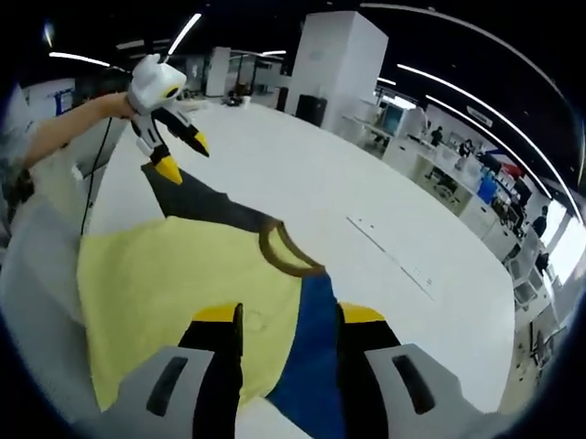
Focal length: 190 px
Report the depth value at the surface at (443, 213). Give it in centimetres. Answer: around 62.6 centimetres
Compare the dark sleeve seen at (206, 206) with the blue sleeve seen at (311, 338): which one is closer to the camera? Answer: the blue sleeve
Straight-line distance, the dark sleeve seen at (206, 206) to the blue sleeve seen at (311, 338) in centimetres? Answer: around 32.0 centimetres
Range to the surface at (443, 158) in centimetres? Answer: around 153.7 centimetres
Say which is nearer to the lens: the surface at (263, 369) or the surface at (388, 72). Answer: the surface at (263, 369)
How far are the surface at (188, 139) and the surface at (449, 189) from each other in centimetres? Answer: around 492.1 centimetres
